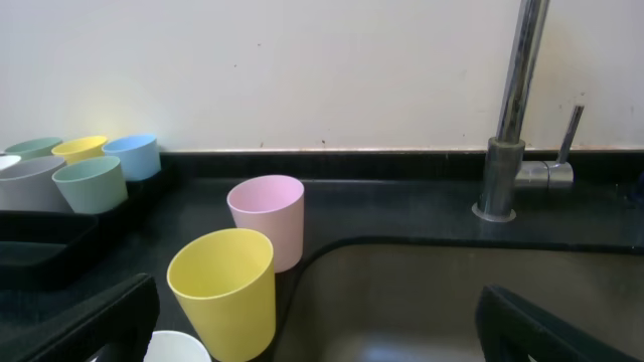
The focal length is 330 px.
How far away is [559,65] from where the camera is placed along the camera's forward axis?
15.65 inches

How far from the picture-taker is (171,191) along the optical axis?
1.681 ft

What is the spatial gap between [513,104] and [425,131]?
0.133 meters

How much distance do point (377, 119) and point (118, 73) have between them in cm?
39.3

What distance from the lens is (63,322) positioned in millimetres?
66

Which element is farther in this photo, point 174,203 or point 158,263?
point 174,203

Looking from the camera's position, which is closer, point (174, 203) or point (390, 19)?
point (390, 19)

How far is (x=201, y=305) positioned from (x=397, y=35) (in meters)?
0.369

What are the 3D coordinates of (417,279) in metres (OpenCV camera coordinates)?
(0.100, 0.098, 0.338)

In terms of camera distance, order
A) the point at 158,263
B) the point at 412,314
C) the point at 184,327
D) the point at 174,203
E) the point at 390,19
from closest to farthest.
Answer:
the point at 184,327
the point at 412,314
the point at 158,263
the point at 390,19
the point at 174,203

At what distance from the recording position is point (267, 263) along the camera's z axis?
0.252 m

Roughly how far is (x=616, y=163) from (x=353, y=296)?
39.1 cm

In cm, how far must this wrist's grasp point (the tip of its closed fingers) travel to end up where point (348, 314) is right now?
23.7

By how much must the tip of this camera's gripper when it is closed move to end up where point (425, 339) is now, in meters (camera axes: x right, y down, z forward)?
(0.093, 0.107, 0.191)

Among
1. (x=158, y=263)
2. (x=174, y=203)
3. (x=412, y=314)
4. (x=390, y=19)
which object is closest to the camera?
(x=412, y=314)

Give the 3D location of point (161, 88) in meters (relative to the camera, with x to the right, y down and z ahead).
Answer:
(-0.238, -0.143, 0.493)

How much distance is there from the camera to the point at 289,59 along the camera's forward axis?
0.441 m

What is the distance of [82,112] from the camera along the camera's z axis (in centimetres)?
53.4

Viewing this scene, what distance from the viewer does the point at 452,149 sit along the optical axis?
1.494 ft

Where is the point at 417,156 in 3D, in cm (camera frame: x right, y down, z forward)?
(13.4, -3.9, 45.8)

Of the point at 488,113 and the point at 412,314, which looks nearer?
the point at 412,314

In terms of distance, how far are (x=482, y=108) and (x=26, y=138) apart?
0.746 metres

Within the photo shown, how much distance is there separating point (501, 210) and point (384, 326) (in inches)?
7.67

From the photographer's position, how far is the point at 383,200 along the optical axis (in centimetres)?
43.8

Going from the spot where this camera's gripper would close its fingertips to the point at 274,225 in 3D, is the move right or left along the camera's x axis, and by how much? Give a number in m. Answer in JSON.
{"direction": "left", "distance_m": 0.042}

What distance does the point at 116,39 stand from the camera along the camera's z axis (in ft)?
1.537

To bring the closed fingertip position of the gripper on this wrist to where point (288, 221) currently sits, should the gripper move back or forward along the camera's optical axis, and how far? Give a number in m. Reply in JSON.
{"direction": "forward", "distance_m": 0.209}
